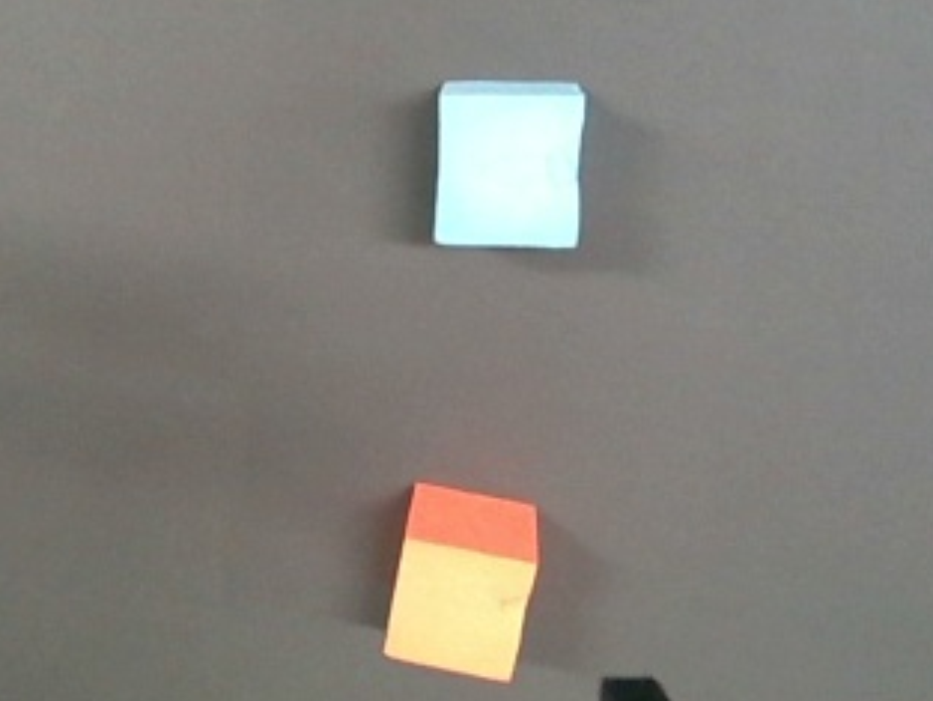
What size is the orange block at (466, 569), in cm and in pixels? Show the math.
Real size ≈ 8.2 cm
Endpoints: (447, 668), (482, 495)
Size in the image = sqrt((482 - 447)^2 + (668 - 495)^2) = 177 px
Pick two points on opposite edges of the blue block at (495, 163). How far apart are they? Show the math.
Real size ≈ 5.5 cm
Endpoints: (440, 162), (577, 166)
Size in the image = sqrt((577 - 440)^2 + (166 - 162)^2) = 137 px
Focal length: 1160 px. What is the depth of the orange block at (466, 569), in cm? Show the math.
Depth = focal length * real size / size in the image = 1160 * 8.2 / 177 = 53.7 cm
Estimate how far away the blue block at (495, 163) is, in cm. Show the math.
Depth = focal length * real size / size in the image = 1160 * 5.5 / 137 = 46.6 cm
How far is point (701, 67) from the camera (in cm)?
50.0
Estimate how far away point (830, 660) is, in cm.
56.1
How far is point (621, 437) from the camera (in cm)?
54.9
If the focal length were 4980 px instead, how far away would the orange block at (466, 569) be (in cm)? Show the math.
Depth = focal length * real size / size in the image = 4980 * 8.2 / 177 = 230.7 cm
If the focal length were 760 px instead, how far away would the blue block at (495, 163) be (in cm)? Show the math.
Depth = focal length * real size / size in the image = 760 * 5.5 / 137 = 30.5 cm
